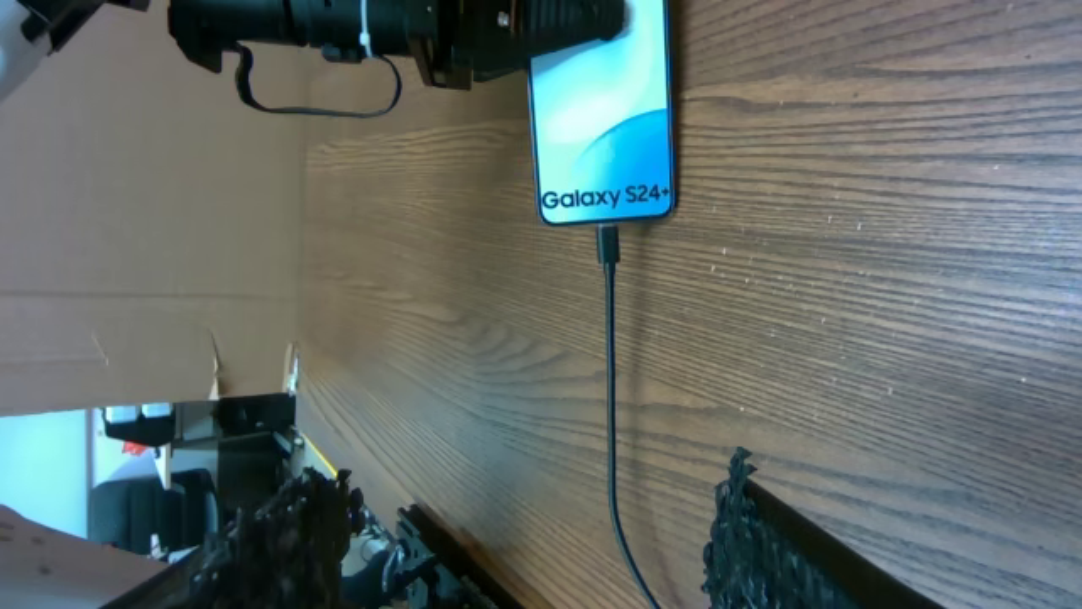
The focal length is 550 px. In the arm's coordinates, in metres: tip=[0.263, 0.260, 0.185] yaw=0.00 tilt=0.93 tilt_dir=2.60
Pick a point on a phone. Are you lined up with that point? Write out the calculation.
Phone: pixel (599, 82)
Spot straight below the gripper: (898, 389)
Error right in the image ≈ -0.126 m
Error up in the image ≈ 0.151 m
Image right, in the arm's axes = (cos(yaw), sin(yaw)) = (cos(0.00), sin(0.00)) = (1.000, 0.000)
Image up, in the arm's axes = (-sin(yaw), cos(yaw)) = (0.000, 1.000)
Move = error right × image right + error up × image up = -0.126 × (1.000, 0.000) + 0.151 × (0.000, 1.000) = (-0.126, 0.151) m
Goal = tip + move = (0.263, 0.260) + (-0.126, 0.151) = (0.137, 0.411) m
Length of the move = √((-0.126)² + 0.151²) = 0.197 m
Lined up (within 0.02 m)? 0.197 ≥ 0.02, so no
